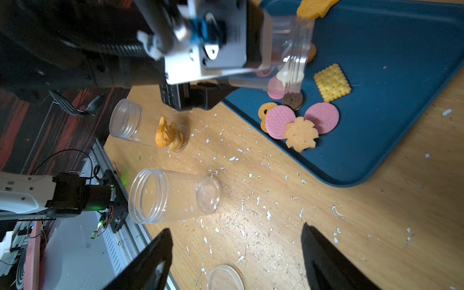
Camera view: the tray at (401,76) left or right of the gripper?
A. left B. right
B.

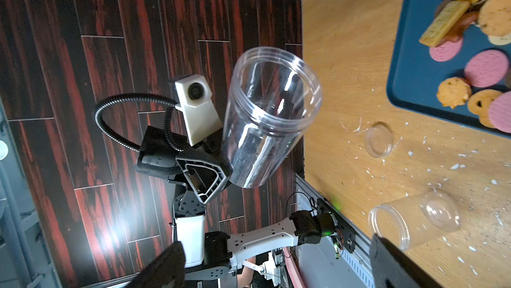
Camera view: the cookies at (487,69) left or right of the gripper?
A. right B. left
A.

